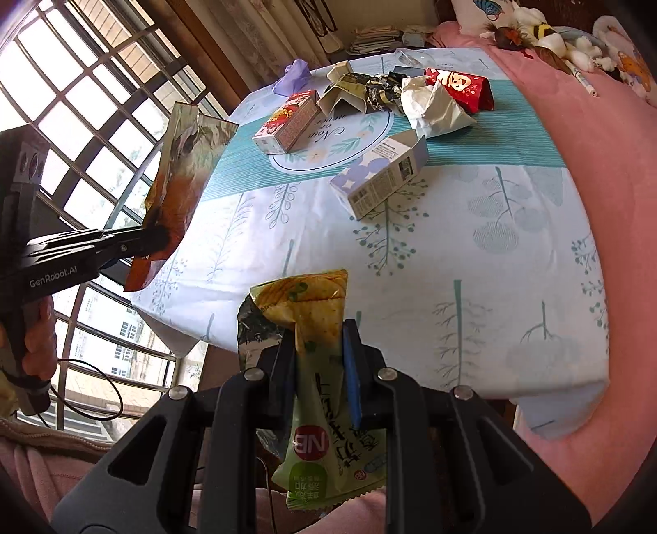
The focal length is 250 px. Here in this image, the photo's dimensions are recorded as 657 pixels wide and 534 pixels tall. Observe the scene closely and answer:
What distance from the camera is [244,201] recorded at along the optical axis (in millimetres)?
342

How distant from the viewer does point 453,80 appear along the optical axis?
24.8 centimetres

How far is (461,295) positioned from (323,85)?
494 millimetres

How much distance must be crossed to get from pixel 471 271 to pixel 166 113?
0.94 meters

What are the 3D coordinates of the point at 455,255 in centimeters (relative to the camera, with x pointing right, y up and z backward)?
(11.2, 0.1, -19.1)

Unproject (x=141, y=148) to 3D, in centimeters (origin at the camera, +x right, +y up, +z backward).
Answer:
(-55.6, 33.4, -57.9)

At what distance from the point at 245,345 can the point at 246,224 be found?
8.90 inches

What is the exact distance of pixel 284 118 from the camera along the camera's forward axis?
0.34 m

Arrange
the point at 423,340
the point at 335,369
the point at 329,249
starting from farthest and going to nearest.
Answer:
1. the point at 329,249
2. the point at 423,340
3. the point at 335,369

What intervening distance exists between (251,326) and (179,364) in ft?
2.56

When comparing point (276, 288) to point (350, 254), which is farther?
point (350, 254)

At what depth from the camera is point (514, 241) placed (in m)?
0.17

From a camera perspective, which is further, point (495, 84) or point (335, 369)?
point (495, 84)

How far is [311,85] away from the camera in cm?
47.6

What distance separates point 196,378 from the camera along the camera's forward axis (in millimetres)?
636

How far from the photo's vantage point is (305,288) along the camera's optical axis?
12.4cm

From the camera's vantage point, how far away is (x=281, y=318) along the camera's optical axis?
0.380ft

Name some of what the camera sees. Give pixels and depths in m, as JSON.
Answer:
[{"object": "tablecloth-covered table", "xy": [472, 267], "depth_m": 0.180}, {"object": "red juice carton", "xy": [288, 119], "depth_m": 0.338}, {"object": "purple glove", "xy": [294, 76], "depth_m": 0.441}, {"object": "blue-dotted box", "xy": [382, 177], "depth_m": 0.225}, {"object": "green snack packet", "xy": [312, 304], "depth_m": 0.121}, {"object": "red packet", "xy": [460, 88], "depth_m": 0.248}]
